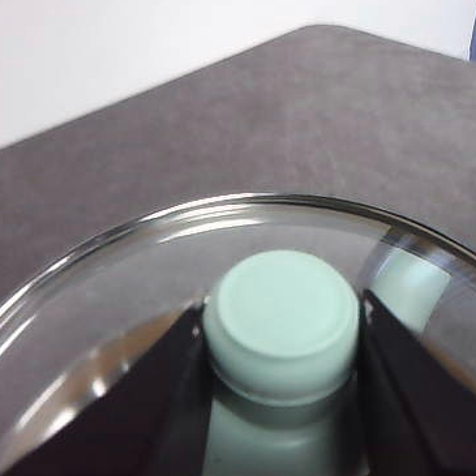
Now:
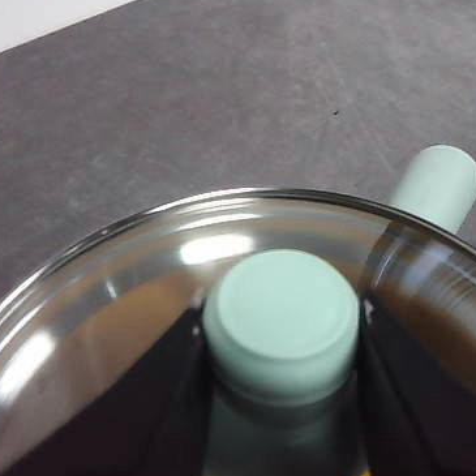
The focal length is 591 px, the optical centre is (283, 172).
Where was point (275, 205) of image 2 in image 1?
moved
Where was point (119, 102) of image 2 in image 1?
[127, 187]
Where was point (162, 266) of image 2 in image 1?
hidden
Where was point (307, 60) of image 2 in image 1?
[303, 145]
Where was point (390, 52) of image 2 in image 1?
[381, 137]
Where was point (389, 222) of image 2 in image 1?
moved
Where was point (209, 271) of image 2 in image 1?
hidden
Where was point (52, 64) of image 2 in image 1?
[66, 152]
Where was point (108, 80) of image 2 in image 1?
[118, 166]
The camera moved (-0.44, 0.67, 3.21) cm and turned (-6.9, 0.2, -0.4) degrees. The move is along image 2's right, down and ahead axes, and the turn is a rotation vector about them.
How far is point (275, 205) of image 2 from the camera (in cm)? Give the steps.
In image 1: it moved, so can't triangulate
Estimated depth ~ 18.8 cm
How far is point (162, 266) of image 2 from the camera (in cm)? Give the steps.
In image 1: hidden, so can't triangulate
Estimated depth ~ 17.5 cm
